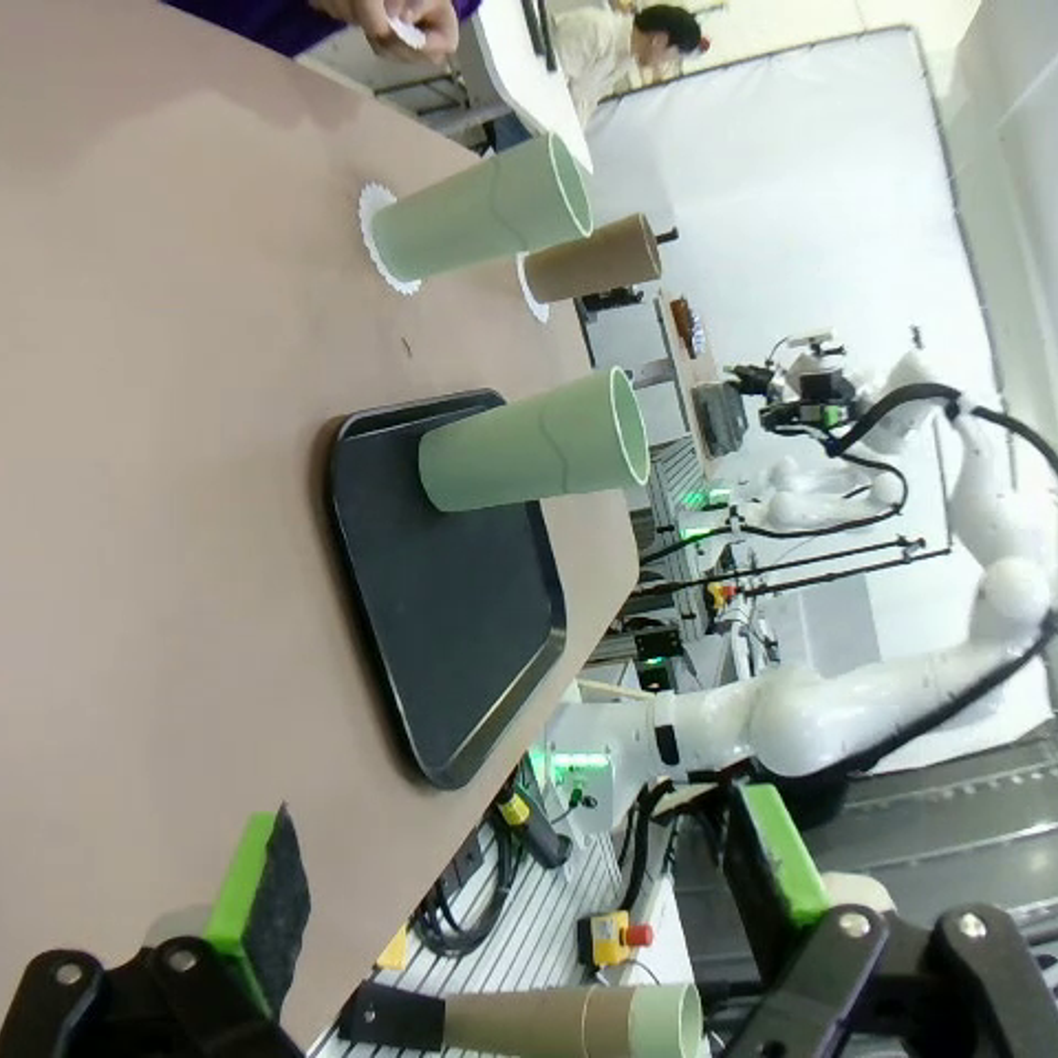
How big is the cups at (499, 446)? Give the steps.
Actual span ≈ 17.0 cm
Endpoints: (419, 459), (643, 424)
Span in pixels = √((643 − 419)² + (459 − 424)²) = 227 px
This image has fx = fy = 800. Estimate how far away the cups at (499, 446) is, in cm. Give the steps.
Depth = focal length × actual span ÷ span in pixels = 800 × 17.0 ÷ 227 = 59.9 cm
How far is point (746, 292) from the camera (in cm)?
328.4
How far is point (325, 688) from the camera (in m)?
0.441
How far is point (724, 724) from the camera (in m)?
1.006
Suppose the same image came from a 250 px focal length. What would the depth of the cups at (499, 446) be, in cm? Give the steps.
Depth = focal length × actual span ÷ span in pixels = 250 × 17.0 ÷ 227 = 18.7 cm
